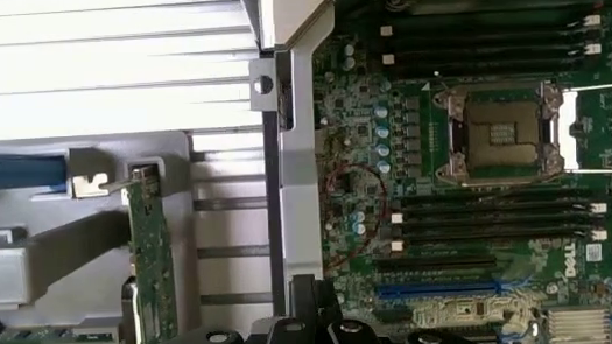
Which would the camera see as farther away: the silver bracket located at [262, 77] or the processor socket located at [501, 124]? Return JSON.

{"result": "processor socket"}

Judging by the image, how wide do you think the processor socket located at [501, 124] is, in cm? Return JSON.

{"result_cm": 7.7}

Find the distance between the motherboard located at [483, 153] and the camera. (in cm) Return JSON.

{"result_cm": 34.3}

